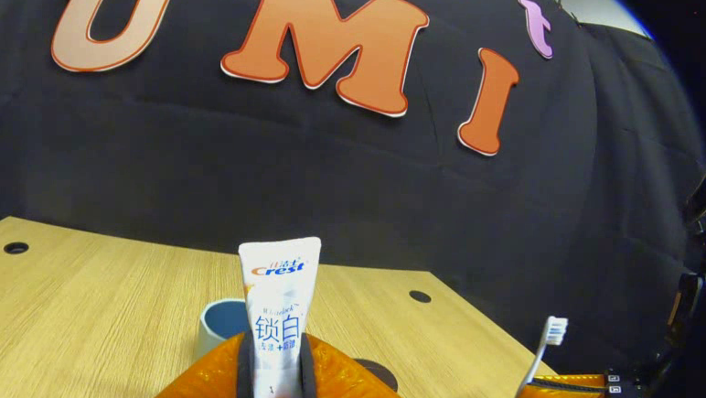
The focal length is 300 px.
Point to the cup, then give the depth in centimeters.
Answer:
(221, 324), 27.1 centimeters

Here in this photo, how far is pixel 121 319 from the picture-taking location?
273 mm

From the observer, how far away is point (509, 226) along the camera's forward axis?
81.6 centimetres

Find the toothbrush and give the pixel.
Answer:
[556, 332]

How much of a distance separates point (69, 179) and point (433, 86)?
818 millimetres

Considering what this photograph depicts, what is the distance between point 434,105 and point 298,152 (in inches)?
13.10

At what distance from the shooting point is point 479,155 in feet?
2.281

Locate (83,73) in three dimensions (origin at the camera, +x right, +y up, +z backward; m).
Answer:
(-0.490, 0.307, -0.336)

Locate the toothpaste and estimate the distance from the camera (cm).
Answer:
(279,297), 12.6 cm

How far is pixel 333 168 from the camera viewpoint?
1.956 ft

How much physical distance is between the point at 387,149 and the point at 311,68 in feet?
0.811

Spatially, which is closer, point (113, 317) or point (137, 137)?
point (113, 317)

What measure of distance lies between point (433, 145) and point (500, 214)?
1.119ft

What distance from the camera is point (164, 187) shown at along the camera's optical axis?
18.77 inches

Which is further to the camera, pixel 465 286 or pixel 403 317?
pixel 465 286

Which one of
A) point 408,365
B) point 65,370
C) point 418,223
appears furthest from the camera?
point 418,223

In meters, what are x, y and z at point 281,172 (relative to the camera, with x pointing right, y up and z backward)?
(-0.139, 0.060, -0.558)

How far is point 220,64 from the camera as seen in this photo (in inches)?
17.69

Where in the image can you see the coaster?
[379,370]

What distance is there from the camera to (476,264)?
0.832 m

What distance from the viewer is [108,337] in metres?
0.231
